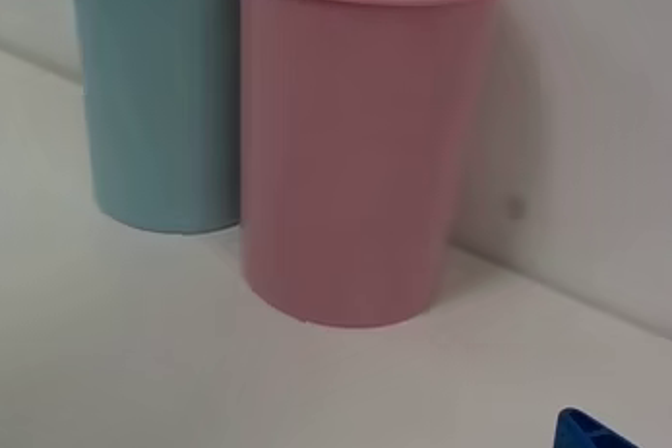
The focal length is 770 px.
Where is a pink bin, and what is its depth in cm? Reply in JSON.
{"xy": [361, 96], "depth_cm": 42.4}
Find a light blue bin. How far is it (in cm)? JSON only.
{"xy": [157, 14], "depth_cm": 50.7}
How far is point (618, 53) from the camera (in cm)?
47.6
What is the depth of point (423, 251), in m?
0.500
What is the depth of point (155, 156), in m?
0.566
